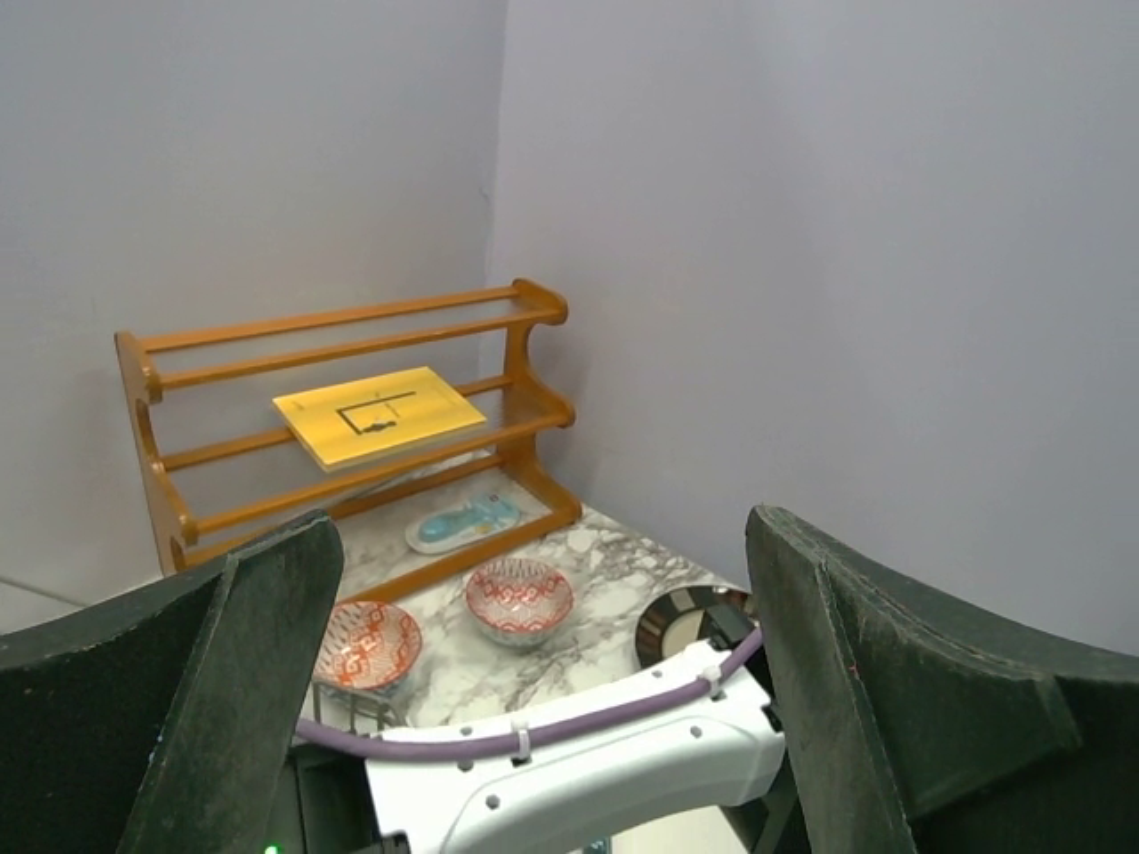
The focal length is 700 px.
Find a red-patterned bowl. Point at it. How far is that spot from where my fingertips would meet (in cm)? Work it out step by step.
Where the fingertips would meet: at (542, 523), depth ≈ 14.9 cm
Red-patterned bowl: at (520, 600), depth ≈ 82.8 cm
Ahead = object depth − fingertip depth = 82.8 − 14.9 = 67.9 cm
Right of the fingertips ≈ -5.9 cm
Down from the fingertips ≈ 17.6 cm
Distance = √(ahead² + right² + down²) = √(67.9² + (-5.9)² + 17.6²) = 70.4 cm
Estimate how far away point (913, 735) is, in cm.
7.8
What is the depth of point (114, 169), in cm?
62.4
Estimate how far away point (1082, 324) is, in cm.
64.3
